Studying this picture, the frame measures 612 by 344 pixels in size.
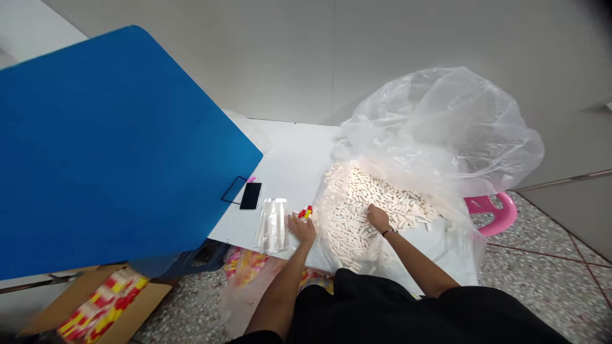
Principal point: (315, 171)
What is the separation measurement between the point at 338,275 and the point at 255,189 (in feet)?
1.76

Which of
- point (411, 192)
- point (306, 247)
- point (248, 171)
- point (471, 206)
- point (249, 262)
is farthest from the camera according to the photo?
point (249, 262)

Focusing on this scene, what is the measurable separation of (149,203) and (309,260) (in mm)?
716

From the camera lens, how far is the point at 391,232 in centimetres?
44.0

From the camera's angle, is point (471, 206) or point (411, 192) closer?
point (411, 192)

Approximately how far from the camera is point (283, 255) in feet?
1.81

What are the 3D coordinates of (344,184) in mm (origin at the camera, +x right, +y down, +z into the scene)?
(126, 73, 650)

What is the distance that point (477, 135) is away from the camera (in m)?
0.49

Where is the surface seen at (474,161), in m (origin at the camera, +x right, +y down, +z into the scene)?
(0.558, -0.044, 0.526)

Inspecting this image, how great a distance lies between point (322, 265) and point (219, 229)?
1.522ft

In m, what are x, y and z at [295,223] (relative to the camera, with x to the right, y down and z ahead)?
(-0.075, 0.256, 0.557)

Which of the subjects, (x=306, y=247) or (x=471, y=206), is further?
(x=471, y=206)

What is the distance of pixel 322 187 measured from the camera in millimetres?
678

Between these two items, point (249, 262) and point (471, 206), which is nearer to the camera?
point (471, 206)

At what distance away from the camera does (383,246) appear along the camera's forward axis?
552 millimetres

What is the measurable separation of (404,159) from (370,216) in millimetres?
300

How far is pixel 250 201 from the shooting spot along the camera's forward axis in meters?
0.69

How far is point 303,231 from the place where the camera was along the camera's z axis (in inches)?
20.61

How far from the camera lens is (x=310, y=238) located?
1.656 ft

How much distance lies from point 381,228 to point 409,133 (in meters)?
0.51

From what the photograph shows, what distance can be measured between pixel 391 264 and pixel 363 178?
0.43m

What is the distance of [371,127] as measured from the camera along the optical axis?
656 mm

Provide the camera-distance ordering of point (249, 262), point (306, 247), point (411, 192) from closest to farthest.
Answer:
point (306, 247) → point (411, 192) → point (249, 262)
